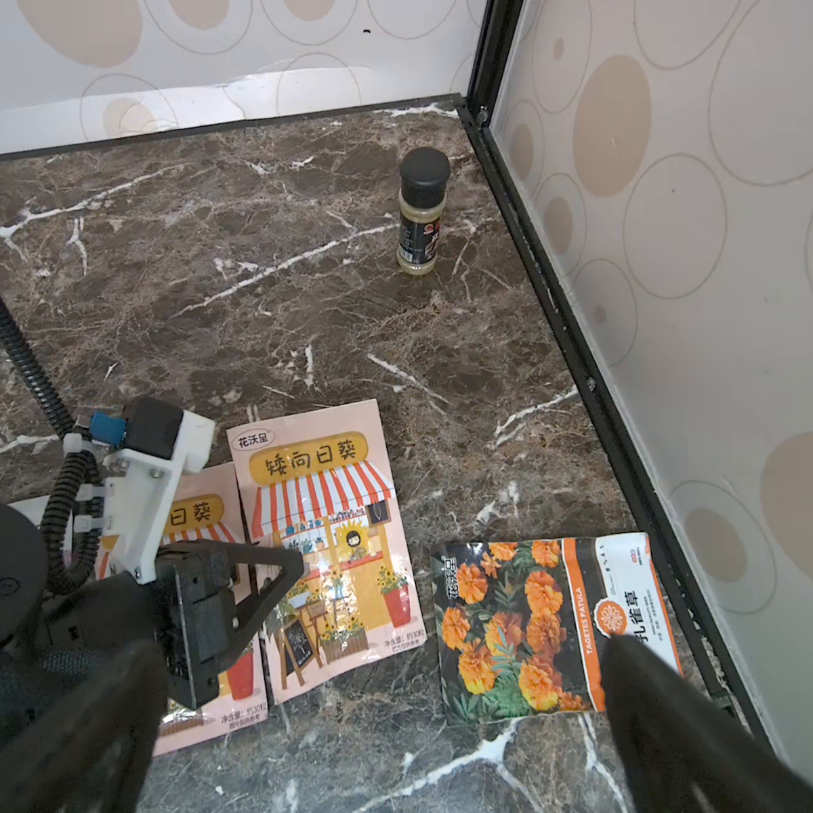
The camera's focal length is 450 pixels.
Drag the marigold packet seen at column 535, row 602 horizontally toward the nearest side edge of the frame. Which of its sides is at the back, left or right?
Left

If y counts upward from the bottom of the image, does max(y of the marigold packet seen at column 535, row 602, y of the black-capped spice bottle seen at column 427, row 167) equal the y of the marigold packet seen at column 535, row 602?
No

